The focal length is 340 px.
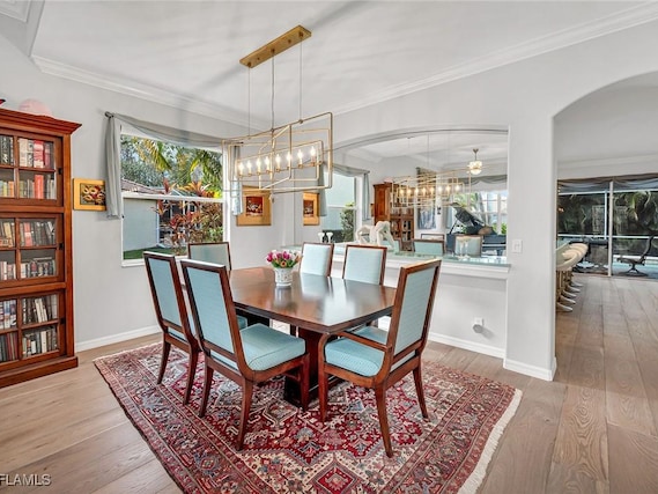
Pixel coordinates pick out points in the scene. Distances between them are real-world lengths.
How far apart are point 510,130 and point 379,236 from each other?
2.02 meters

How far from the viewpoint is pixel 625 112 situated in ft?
14.4

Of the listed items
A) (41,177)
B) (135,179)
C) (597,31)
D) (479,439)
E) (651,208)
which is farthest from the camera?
(651,208)

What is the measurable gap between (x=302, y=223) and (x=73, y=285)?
2.96m

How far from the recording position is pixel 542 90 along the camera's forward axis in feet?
8.76

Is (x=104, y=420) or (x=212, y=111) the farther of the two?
(x=212, y=111)

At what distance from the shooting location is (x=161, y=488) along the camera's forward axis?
5.52ft

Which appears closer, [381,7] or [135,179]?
[381,7]

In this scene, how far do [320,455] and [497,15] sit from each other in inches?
120

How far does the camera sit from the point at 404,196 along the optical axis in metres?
6.12

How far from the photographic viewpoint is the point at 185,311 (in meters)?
2.35

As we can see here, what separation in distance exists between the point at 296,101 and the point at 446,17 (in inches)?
81.3

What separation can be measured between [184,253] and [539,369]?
13.1 ft

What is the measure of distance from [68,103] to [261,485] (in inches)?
145

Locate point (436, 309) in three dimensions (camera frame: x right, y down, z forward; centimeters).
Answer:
(118, 68, 365)

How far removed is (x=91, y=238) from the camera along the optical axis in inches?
137

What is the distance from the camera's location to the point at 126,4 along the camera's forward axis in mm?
2315

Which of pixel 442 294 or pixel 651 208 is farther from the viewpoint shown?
pixel 651 208

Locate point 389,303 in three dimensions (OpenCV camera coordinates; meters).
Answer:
(0.40, 0.37, 2.20)

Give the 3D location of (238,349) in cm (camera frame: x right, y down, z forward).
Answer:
(-49, 56, 188)

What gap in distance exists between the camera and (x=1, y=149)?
2752 mm

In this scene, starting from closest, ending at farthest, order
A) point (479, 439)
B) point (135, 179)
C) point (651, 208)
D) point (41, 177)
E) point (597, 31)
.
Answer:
point (479, 439)
point (597, 31)
point (41, 177)
point (135, 179)
point (651, 208)

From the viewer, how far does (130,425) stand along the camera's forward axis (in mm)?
2198
